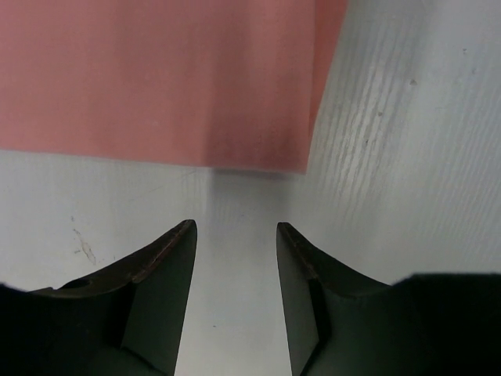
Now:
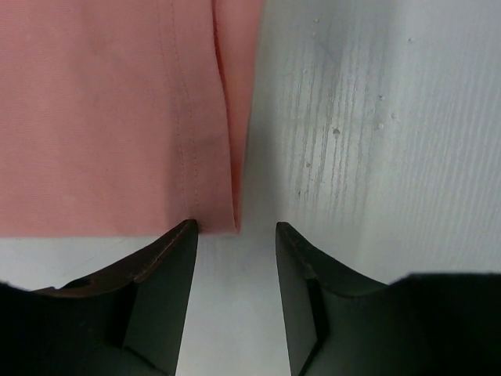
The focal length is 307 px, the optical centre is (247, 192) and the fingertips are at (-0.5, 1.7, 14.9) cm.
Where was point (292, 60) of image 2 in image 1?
[382, 6]
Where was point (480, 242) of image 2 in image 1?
out of view
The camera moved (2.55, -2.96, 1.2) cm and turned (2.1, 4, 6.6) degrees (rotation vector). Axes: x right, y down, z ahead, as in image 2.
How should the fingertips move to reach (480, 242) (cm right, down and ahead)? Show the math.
Same point in image 1: out of view, so can't triangulate
Depth by eye ≈ 16.7 cm
Right of the camera ≈ 12.9 cm
Down from the camera ≈ 2.7 cm
Offset = (right, down, depth) − fingertips = (12.9, 2.7, 16.7) − (-0.5, 1.7, 14.9) = (13.4, 1.0, 1.8) cm
Is that point where the fingertips would close? no
